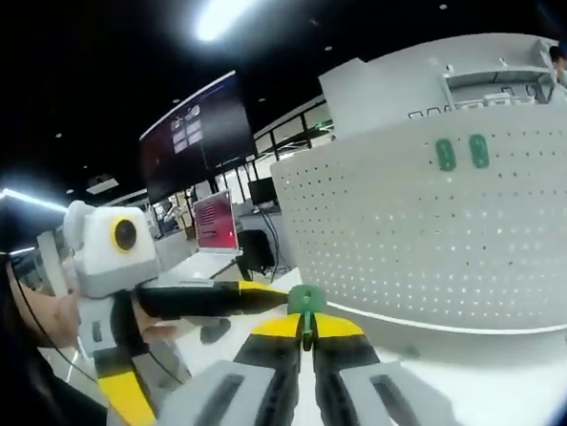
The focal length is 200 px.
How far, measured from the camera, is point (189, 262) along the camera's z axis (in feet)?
2.738

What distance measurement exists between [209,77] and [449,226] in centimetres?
295.6

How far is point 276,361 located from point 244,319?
522mm

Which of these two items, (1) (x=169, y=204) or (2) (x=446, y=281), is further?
(1) (x=169, y=204)

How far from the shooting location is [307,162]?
38.6 cm

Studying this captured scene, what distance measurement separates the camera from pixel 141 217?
13.7 centimetres

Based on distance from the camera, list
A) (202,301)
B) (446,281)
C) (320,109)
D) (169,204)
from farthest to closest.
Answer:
(169,204)
(320,109)
(446,281)
(202,301)

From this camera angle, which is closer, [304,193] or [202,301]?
[202,301]

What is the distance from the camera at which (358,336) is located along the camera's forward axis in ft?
0.233

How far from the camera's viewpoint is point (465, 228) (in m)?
0.195

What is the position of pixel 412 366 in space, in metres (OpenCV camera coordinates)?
(0.204, 0.253, 0.206)

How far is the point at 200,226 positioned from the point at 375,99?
2.639 meters

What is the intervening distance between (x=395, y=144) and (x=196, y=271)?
742 millimetres

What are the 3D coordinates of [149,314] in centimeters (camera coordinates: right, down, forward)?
(-11.8, 8.5, 12.9)

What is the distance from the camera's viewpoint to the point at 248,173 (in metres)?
5.469

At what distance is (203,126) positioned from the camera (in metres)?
0.654

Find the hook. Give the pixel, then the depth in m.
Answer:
(307, 298), 0.125 m

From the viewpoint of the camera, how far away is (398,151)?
9.69 inches
